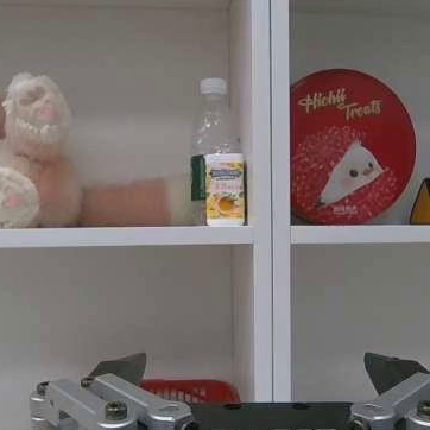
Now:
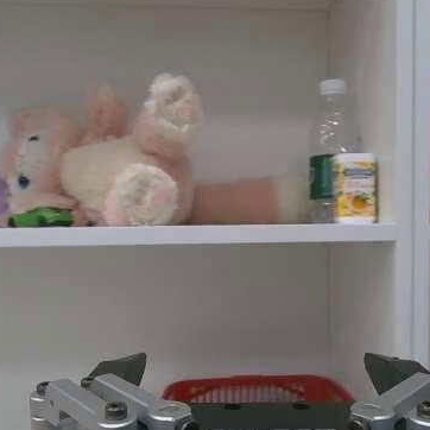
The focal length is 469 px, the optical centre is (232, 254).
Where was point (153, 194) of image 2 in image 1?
[4, 196]
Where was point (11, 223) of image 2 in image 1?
out of view
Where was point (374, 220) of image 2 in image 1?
[243, 222]
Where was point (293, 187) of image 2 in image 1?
[184, 188]
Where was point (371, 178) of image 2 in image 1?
[238, 179]
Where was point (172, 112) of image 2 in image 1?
[30, 112]
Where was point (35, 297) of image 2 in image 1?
out of view
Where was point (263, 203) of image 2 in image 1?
[153, 205]
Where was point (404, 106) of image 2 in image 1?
[261, 105]
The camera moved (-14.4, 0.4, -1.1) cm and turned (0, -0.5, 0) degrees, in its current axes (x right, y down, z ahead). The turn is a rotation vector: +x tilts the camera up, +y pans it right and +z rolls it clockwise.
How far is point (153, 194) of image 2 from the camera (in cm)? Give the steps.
Match in image 1: (4, 196)
Lens distortion: small
Without the rotation = (4, 196) rotated by (0, 0.5, 0) degrees = (9, 196)
Disparity in x = 9 - 153 = -144 px
Pixels from centre = 9 - 232 = -223 px
Depth = (focal length * move right - pixels from centre * move ahead) / disparity = (469 * (-14.4) - (-223) * (-1.1)) / (-144) = (-6753.6 - 245.3) / (-144) = -6998.9 / (-144) = 48.6 cm
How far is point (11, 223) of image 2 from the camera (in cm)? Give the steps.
Match in image 1: out of view, so can't triangulate
Depth by eye ≈ 53.6 cm
